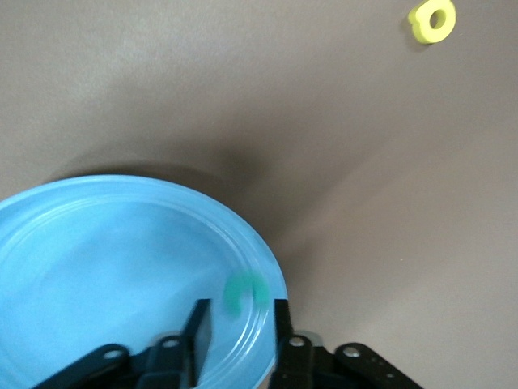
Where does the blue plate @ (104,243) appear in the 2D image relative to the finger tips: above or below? The blue plate @ (104,243) appears above the finger tips in the 2D image.
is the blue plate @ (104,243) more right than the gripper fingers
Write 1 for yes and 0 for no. 0
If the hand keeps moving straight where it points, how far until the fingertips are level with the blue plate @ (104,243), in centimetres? 2.2 cm or so.
